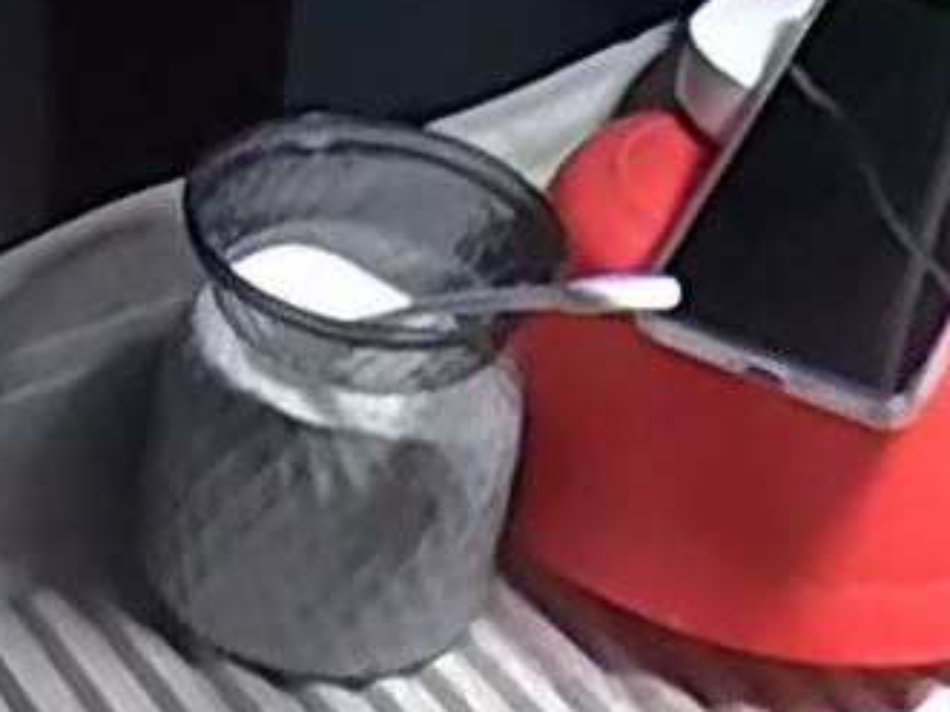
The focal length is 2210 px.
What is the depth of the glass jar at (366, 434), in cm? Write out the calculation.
Endpoints: (352, 120), (352, 685)
Physical span: about 15.9 cm
Apparent span = 685 - 120 = 565 px
Depth = focal length * physical span / apparent span = 2210 * 15.9 / 565 = 62.2 cm
